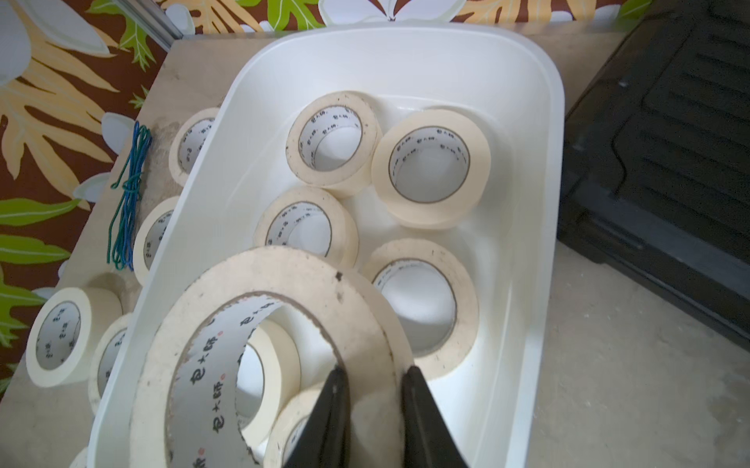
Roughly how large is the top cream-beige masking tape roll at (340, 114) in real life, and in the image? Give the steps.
True size ≈ 11.4 cm
Edges: (322, 188), (344, 91)
Size in pixels = √((344 − 322)² + (188 − 91)²) = 99 px
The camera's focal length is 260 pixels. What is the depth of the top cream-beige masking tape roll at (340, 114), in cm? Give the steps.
Depth = focal length × true size ÷ size in pixels = 260 × 11.4 ÷ 99 = 29.9 cm
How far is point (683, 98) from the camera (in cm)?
18.5
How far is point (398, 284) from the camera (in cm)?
27.7
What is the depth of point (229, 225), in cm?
31.2
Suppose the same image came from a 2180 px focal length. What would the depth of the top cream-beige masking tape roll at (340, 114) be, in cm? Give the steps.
Depth = focal length × true size ÷ size in pixels = 2180 × 11.4 ÷ 99 = 251.0 cm
